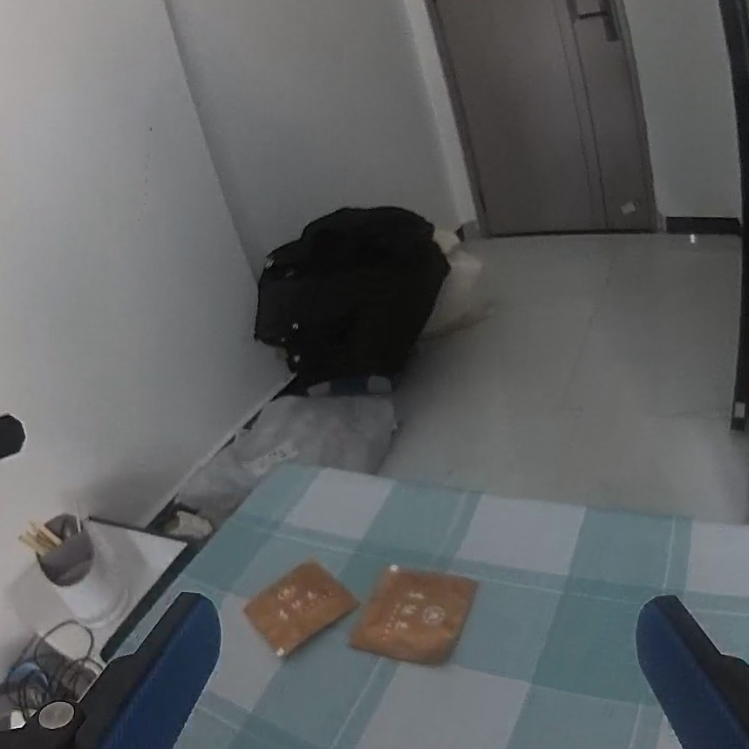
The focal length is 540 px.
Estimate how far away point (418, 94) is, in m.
1.97
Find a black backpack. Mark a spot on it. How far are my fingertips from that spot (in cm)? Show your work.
Where the fingertips would meet: pixel (435, 595), depth ≈ 12.9 cm
Black backpack: pixel (346, 296), depth ≈ 110.0 cm
Ahead = object depth - fingertip depth = 110.0 - 12.9 = 97.1 cm
Right of the fingertips ≈ -18.0 cm
Down from the fingertips ≈ -35.5 cm
Total distance = √(ahead² + right² + down²) = √(97.1² + (-18.0)² + (-35.5)²) = 104.9 cm
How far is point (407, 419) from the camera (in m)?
1.29
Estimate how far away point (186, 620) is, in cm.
8.9
